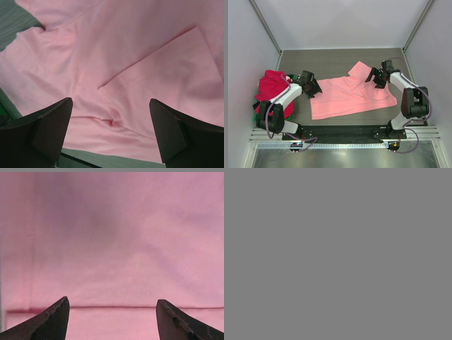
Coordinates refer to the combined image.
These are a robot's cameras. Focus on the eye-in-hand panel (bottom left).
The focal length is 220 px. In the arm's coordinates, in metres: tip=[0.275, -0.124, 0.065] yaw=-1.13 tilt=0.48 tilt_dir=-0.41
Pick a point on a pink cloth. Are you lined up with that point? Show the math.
Pink cloth: at (135, 240)
Going straight down, the gripper lands at: (93, 266)
Error right in the picture ≈ 0.038 m
Error up in the picture ≈ 0.020 m
Picture right, in the arm's axes = (cos(yaw), sin(yaw)) = (cos(-1.13), sin(-1.13)) = (0.427, -0.904)
Picture up, in the arm's axes = (-sin(yaw), cos(yaw)) = (0.904, 0.427)
Move = error right × picture right + error up × picture up = 0.038 × (0.427, -0.904) + 0.020 × (0.904, 0.427) = (0.034, -0.026) m
Goal = tip + move = (0.275, -0.124) + (0.034, -0.026) = (0.309, -0.150) m
Distance to move = √(0.034² + (-0.026)²) = 0.043 m
Lined up (within 0.02 m)? 0.043 ≥ 0.02, so no
